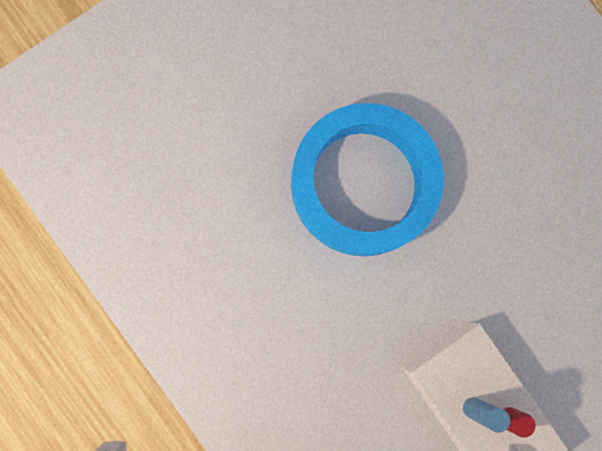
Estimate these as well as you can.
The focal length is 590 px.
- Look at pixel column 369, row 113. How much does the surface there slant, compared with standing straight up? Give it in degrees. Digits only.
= 90
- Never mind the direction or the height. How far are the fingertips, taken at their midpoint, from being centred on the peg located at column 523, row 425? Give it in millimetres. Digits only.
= 156
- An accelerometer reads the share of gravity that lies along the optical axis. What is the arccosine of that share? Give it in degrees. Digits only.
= 8
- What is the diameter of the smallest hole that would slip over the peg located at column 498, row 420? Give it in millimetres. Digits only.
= 14
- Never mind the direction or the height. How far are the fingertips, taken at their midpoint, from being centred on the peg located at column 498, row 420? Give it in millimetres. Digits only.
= 130
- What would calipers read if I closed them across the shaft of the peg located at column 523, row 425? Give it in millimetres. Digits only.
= 16
